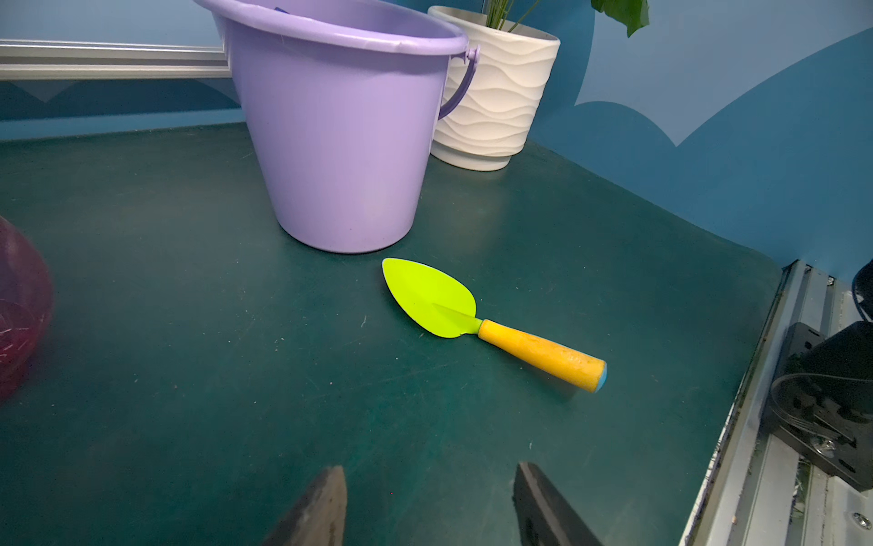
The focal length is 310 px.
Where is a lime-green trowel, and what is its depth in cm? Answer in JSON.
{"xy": [432, 296], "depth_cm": 27.6}
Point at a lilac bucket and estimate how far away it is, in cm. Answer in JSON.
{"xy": [341, 67], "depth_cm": 19.5}
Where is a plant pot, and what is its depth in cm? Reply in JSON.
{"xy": [480, 135], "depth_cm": 46.2}
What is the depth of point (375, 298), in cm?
27.3
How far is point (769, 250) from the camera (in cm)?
47.3
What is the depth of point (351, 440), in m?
0.19
